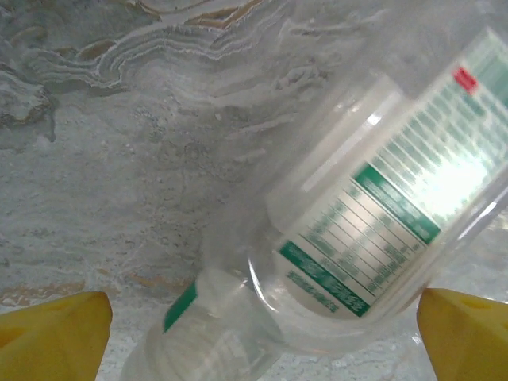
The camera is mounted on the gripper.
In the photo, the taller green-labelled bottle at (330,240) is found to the right of the gripper.
